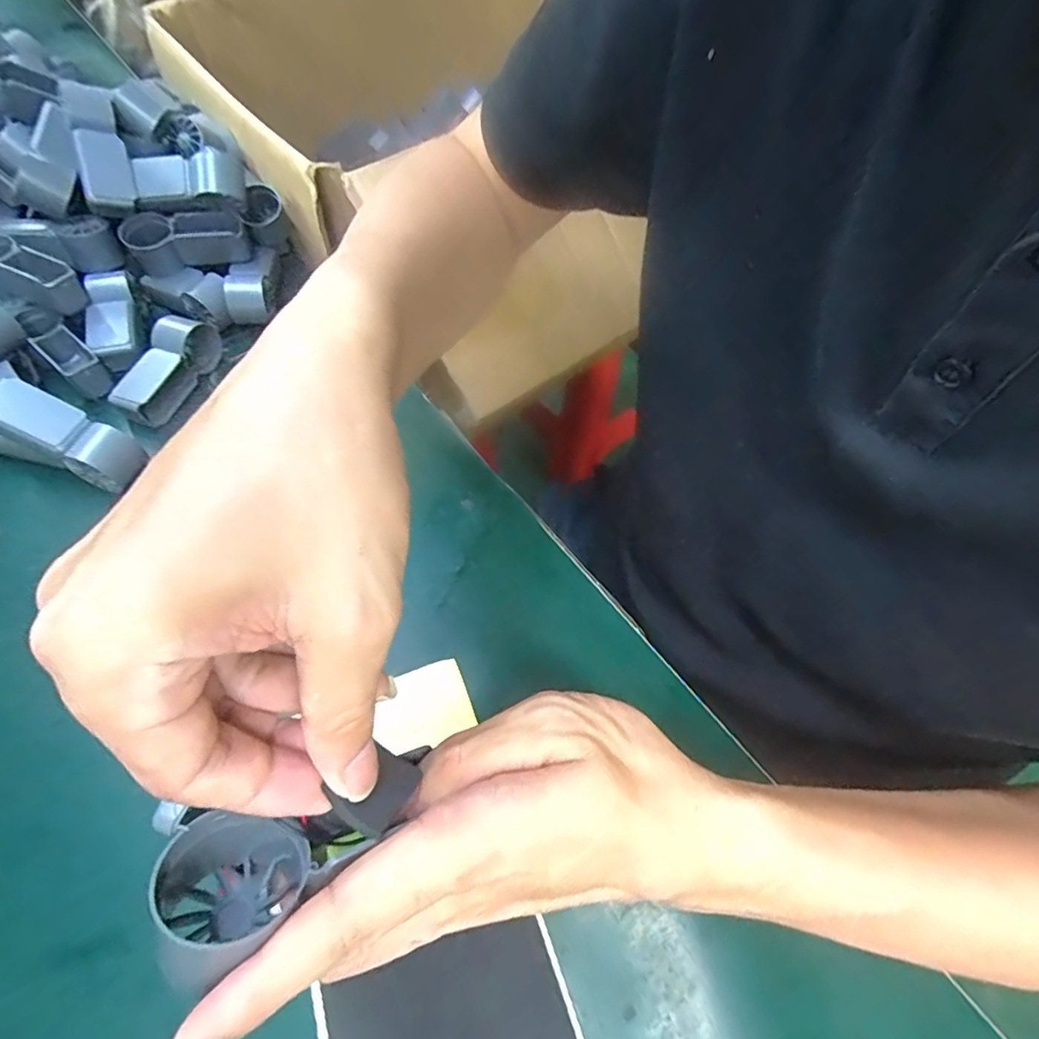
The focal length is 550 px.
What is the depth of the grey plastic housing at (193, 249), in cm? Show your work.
Edge pixels: (125, 250), (245, 228)
True span: about 10.2 cm
Span in the image = sqrt((245 - 125)^2 + (250 - 228)^2) = 122 px
Distance = focal length * true span / span in the image = 550 * 10.2 / 122 = 46.0 cm
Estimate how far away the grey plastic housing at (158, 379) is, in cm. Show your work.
Edge pixels: (202, 322), (137, 422)
True span: about 9.3 cm
Span in the image = sqrt((202 - 137)^2 + (422 - 322)^2) = 119 px
Distance = focal length * true span / span in the image = 550 * 9.3 / 119 = 43.0 cm
